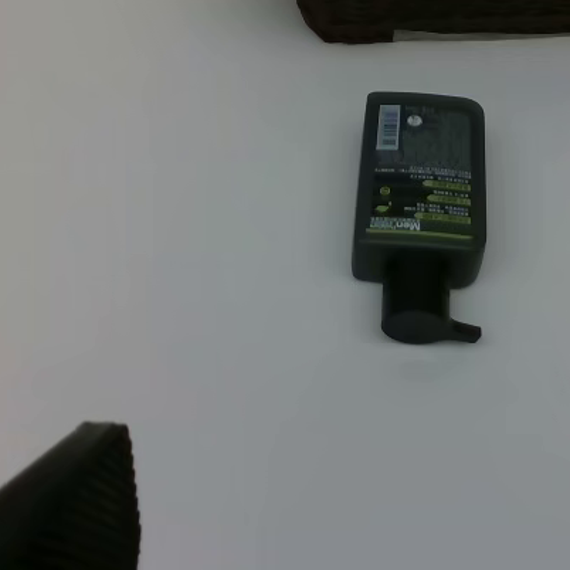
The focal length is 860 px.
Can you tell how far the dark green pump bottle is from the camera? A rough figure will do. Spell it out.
forty-two centimetres

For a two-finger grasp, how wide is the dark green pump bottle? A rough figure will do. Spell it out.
six centimetres

